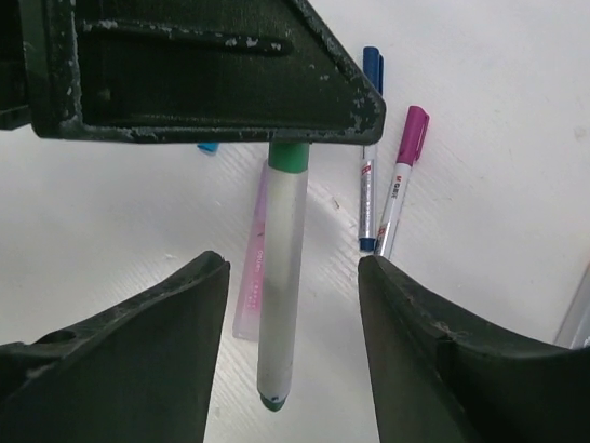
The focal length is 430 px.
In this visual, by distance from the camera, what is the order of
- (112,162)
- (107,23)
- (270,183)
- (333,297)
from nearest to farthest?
(107,23)
(270,183)
(333,297)
(112,162)

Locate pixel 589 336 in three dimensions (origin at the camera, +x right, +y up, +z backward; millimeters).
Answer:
(171, -67, -244)

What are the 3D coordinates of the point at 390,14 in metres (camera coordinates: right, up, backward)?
(0.070, 0.151, -0.303)

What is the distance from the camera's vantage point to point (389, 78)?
294 mm

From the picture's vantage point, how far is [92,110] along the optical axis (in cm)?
9.0

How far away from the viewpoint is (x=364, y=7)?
30.5 cm

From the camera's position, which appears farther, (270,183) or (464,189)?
(464,189)

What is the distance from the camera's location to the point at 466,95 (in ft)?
0.94

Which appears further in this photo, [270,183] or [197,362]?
[270,183]

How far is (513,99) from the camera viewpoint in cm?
28.5

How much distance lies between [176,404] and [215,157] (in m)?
0.22

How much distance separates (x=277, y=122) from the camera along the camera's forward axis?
0.365 ft

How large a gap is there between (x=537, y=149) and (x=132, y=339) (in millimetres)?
287

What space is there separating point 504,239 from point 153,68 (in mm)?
244

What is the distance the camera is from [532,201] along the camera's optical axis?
272 millimetres

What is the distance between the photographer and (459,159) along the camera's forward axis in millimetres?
281

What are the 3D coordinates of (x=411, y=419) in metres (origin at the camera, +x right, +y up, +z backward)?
(0.023, -0.039, -0.084)

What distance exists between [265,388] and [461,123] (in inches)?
8.71

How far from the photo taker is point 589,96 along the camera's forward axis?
282 millimetres

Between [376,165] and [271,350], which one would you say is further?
[376,165]

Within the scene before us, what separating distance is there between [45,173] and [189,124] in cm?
25.0

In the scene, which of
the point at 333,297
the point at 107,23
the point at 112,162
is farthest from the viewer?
the point at 112,162

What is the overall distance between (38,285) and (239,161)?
0.16 m
